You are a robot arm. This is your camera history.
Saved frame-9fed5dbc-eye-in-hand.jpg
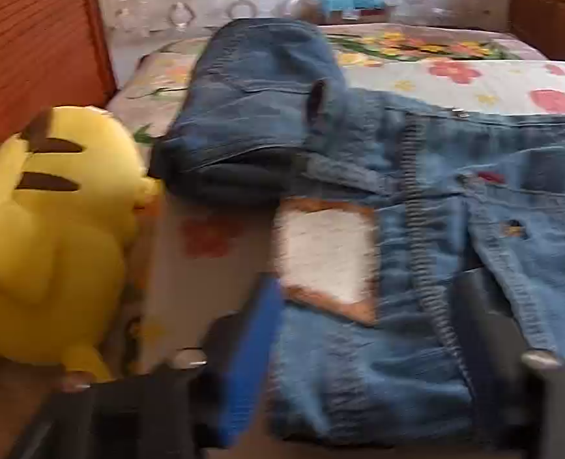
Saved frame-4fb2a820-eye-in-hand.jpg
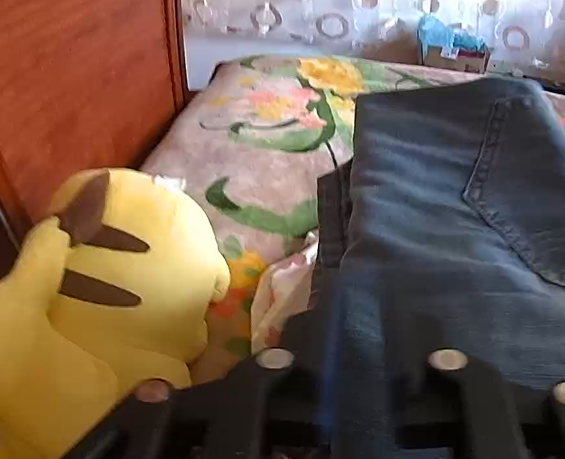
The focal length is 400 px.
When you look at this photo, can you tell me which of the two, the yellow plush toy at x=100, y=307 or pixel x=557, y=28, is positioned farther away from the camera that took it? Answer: pixel x=557, y=28
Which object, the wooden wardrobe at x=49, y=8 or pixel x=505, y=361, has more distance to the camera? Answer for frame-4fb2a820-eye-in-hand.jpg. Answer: the wooden wardrobe at x=49, y=8
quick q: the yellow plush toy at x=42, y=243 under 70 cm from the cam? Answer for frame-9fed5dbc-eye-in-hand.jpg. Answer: yes
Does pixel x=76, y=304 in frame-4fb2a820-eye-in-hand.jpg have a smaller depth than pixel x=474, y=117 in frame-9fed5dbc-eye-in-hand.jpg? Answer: no
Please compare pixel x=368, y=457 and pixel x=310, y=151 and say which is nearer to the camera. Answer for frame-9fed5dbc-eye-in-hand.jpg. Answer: pixel x=368, y=457
